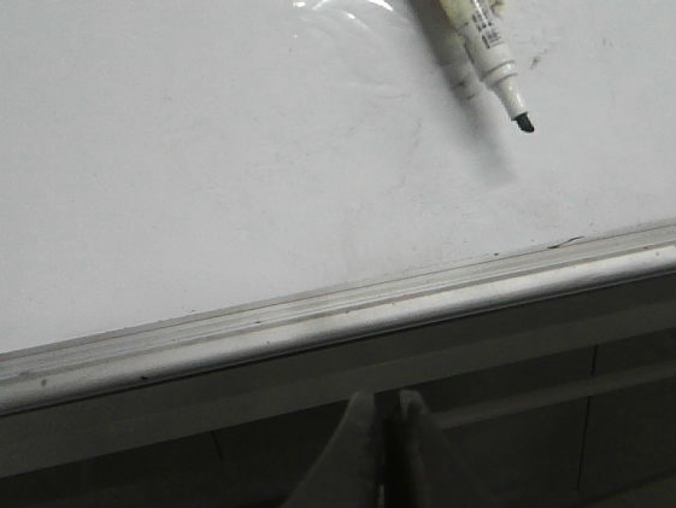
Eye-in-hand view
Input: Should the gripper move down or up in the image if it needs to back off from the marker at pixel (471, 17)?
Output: down
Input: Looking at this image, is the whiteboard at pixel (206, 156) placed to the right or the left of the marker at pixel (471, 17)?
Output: left
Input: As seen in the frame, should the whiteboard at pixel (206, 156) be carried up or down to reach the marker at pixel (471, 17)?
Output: up
